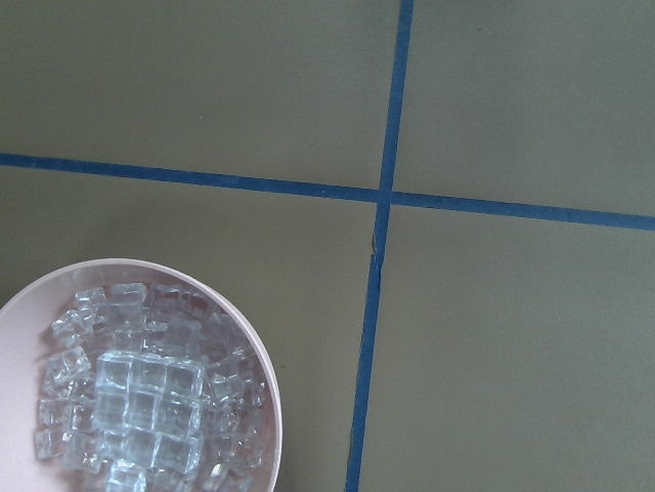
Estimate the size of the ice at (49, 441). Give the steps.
True span ≈ 2.0 cm
Endpoints: (49, 428), (49, 457)
Span in pixels = 457 − 428 = 29 px
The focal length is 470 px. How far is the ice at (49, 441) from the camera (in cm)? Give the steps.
Depth = focal length × true span / span in pixels = 470 × 2.0 / 29 = 32.4 cm
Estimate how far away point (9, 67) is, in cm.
39.6
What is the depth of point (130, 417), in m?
0.320
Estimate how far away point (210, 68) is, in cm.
38.1
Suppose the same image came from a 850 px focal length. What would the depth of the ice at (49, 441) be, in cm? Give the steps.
Depth = focal length × true span / span in pixels = 850 × 2.0 / 29 = 58.6 cm
